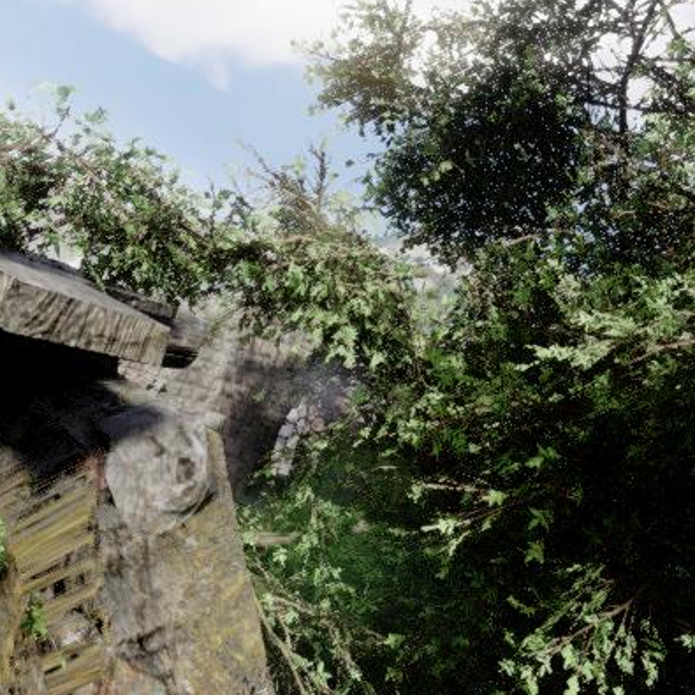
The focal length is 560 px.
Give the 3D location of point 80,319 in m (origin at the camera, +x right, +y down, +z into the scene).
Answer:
(-0.88, -0.10, 1.82)

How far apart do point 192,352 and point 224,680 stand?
1.69 m

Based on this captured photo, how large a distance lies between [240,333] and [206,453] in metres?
12.5

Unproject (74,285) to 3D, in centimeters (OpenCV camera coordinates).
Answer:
(-111, -26, 224)

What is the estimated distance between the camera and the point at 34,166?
294 centimetres

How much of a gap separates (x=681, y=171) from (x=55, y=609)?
472 centimetres

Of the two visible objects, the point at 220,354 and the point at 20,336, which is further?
the point at 220,354

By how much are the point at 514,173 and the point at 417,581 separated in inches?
133

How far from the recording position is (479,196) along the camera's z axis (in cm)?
527

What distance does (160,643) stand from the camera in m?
2.22

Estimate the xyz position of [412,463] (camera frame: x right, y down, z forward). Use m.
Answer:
(0.57, 0.99, 5.12)

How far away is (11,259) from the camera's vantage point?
242 cm

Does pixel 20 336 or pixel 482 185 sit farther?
pixel 482 185

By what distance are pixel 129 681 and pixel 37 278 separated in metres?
1.42

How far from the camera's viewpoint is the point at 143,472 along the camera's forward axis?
7.87 ft

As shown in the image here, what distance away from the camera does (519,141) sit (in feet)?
15.8

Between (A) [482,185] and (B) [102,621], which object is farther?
(A) [482,185]

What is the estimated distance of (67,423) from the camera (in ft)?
8.38

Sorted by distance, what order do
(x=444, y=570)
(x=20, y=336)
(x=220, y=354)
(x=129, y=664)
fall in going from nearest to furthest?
(x=129, y=664) < (x=20, y=336) < (x=444, y=570) < (x=220, y=354)

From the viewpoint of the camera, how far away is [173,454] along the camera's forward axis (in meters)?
2.44

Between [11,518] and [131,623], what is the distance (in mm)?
782

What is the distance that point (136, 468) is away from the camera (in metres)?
2.39

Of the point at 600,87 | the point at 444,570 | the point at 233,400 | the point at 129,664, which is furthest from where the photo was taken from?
the point at 233,400
